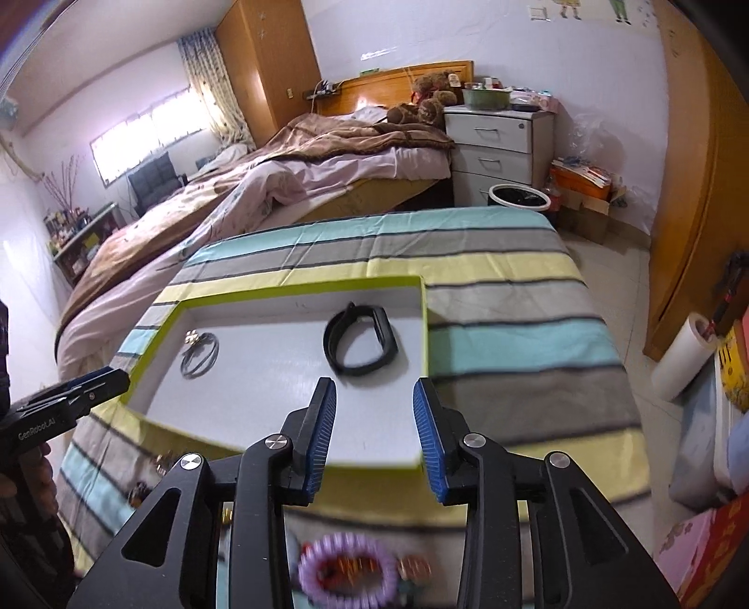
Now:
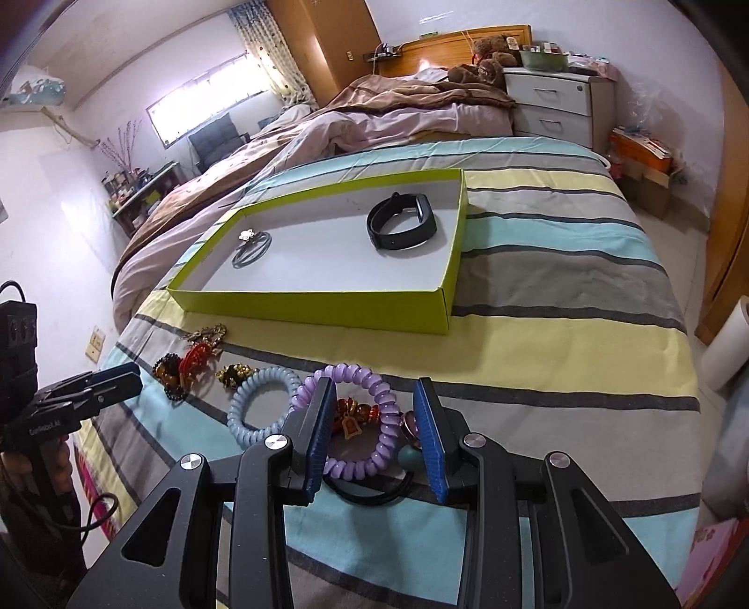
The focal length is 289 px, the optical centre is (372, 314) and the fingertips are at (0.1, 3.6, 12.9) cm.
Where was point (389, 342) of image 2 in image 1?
[369, 487]
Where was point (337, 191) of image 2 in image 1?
[285, 293]
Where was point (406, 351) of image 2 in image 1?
[388, 494]
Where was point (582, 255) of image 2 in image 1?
[546, 375]
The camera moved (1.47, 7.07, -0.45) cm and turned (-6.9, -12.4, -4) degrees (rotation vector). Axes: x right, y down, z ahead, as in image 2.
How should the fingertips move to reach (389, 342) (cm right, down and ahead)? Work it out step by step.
In image 1: (369, 487)
Lens distortion: too large to triangulate
Estimated depth ≈ 16.4 cm
Right of the camera = (x - centre x) · depth / focal length = (389 - 372) · 16.4 / 289 = 1.0 cm
Down from the camera = (y - centre y) · depth / focal length = (342 - 314) · 16.4 / 289 = 1.6 cm
From the fingertips = (right, down, depth) - fingertips = (1.0, 1.6, 16.4) - (0.1, 3.6, 12.9) = (0.9, -2.0, 3.5) cm
If I closed now, would that point be between the fingertips? no
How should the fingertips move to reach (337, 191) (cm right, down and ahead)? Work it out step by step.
In image 1: (285, 293)
Lens distortion: too large to triangulate
Estimated depth ≈ 27.7 cm
Right of the camera ≈ -3.6 cm
Down from the camera ≈ -12.7 cm
From the fingertips = (right, down, depth) - fingertips = (-3.6, -12.7, 27.7) - (0.1, 3.6, 12.9) = (-3.7, -16.3, 14.8) cm
If I closed now, would that point be between the fingertips? no
